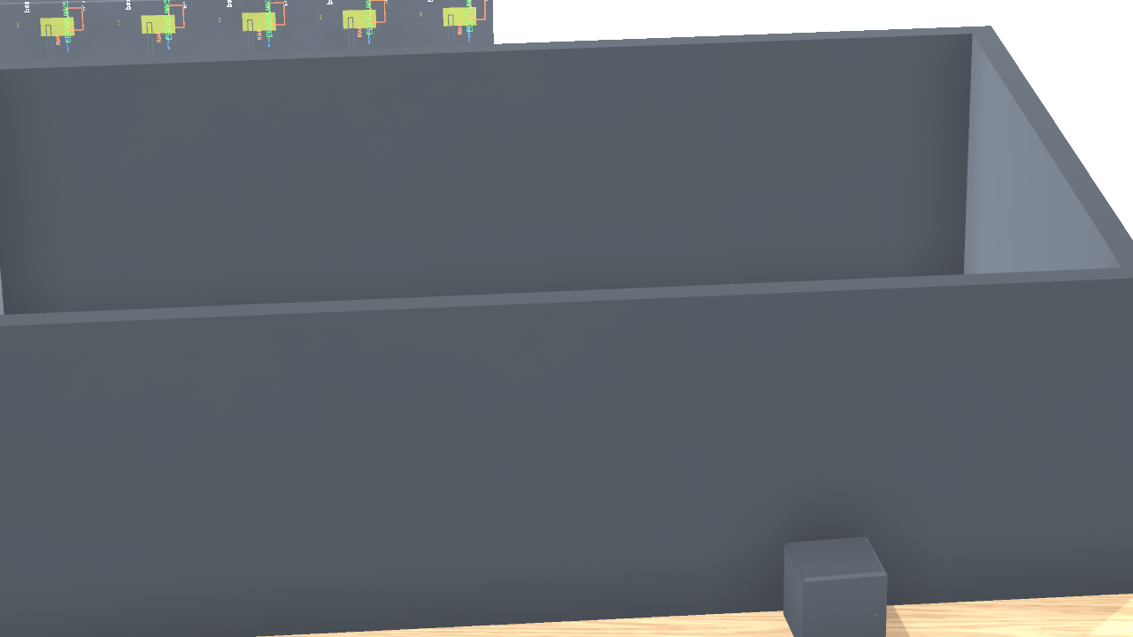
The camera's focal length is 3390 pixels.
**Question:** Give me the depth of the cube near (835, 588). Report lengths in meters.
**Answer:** ~1.62 m

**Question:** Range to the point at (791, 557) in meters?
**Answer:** ~1.64 m

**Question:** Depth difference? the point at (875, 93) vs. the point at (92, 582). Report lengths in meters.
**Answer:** ~0.35 m

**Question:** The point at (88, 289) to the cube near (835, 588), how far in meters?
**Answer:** ~0.57 m

